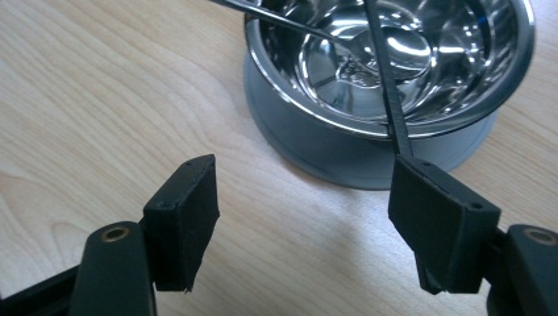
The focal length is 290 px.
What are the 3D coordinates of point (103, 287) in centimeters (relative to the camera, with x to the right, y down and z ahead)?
(-3.1, 2.3, 5.1)

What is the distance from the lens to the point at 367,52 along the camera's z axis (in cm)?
17.2

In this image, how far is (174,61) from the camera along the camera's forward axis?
199 millimetres

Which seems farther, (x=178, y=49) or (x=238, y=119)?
(x=178, y=49)

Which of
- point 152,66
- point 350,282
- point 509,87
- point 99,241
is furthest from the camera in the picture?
point 152,66

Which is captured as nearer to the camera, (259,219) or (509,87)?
(509,87)

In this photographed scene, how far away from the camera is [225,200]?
164mm

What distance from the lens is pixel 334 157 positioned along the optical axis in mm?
163

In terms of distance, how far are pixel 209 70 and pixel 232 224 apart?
0.343 feet

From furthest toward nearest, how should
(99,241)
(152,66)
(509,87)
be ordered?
(152,66) > (509,87) > (99,241)

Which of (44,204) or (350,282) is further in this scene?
(44,204)

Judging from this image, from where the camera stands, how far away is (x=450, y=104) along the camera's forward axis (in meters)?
0.14

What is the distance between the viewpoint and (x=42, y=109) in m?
0.19

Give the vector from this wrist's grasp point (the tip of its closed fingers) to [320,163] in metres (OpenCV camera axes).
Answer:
(0.015, -0.003, 0.050)

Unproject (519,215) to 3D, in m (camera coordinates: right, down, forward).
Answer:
(0.128, 0.031, 0.151)

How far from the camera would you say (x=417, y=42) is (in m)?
0.17

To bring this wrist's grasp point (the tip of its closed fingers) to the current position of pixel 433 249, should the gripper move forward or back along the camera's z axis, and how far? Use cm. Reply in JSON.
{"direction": "back", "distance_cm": 3.7}

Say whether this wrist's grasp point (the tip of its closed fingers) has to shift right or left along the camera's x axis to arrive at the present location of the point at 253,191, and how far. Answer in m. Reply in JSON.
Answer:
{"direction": "left", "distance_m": 0.023}

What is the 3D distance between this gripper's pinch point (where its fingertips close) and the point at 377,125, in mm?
40

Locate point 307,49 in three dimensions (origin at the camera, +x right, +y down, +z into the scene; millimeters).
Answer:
(18, -68, 179)

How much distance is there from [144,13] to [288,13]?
120 mm

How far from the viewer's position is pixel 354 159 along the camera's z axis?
0.531ft

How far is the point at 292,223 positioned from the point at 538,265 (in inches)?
4.42

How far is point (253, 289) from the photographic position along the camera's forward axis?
0.15 meters

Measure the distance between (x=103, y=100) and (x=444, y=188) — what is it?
0.20m

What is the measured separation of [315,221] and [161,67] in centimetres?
14.6

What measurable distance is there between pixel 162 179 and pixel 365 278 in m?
0.13
